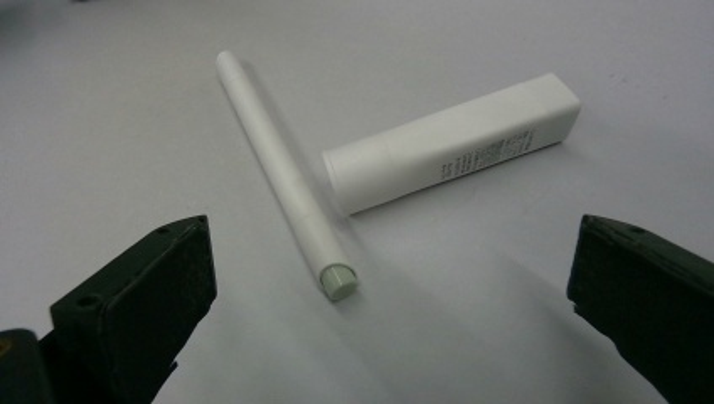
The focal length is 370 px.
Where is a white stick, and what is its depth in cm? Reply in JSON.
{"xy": [324, 253], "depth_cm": 11.9}
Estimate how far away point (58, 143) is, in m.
0.193
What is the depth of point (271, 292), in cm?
12.7
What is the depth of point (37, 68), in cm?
24.0
